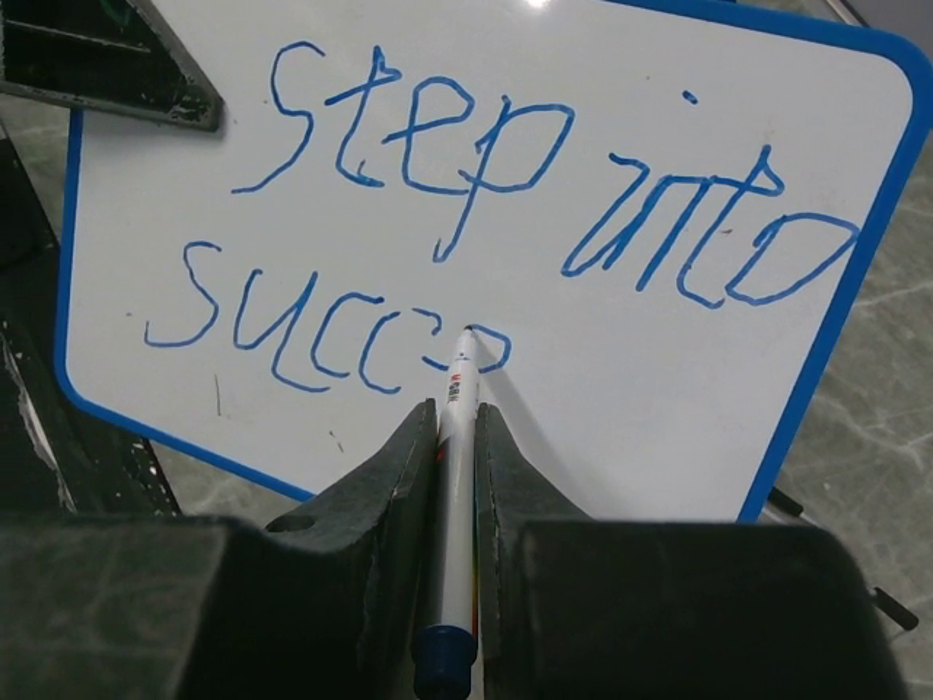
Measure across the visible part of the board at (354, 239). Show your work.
True size ≈ 29.6 cm
Edges: (66, 221), (865, 272)
Apparent size = sqrt((865 - 66)^2 + (272 - 221)^2) = 801 px
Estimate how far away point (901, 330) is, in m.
0.472
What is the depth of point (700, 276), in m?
0.181
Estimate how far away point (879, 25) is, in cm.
53.4
